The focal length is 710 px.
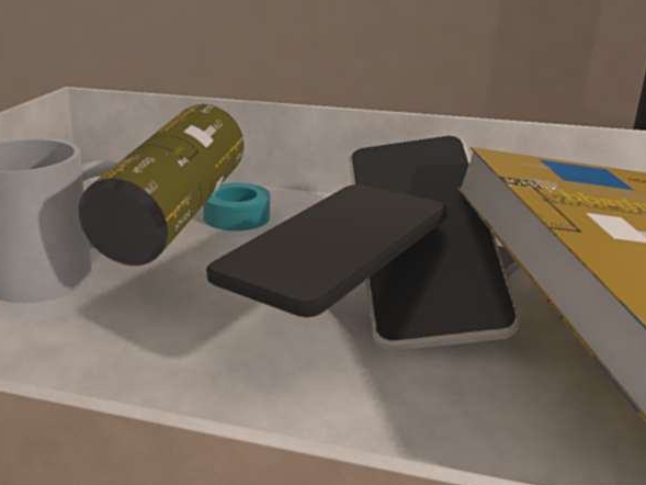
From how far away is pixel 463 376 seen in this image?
36.5 centimetres

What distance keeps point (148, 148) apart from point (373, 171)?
0.484 feet

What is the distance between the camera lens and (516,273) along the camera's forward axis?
1.554 ft

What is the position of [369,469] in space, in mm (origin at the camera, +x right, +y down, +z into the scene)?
(13, 63, 199)

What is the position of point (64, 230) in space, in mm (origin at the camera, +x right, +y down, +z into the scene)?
(-152, -7, 406)

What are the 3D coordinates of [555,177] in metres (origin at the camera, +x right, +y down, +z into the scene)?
(0.131, -0.037, 0.413)

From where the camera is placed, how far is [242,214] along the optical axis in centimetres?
51.4

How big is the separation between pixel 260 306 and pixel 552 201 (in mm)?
171

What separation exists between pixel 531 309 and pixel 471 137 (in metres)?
0.172

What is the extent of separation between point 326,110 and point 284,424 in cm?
30.9

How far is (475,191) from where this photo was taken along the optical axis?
42.3cm

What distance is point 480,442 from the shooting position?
0.320 m

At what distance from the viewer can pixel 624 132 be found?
52.9cm

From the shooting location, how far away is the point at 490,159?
41.8cm

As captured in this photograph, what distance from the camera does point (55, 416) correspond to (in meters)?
0.218

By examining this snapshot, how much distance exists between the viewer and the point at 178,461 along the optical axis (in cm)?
21.4
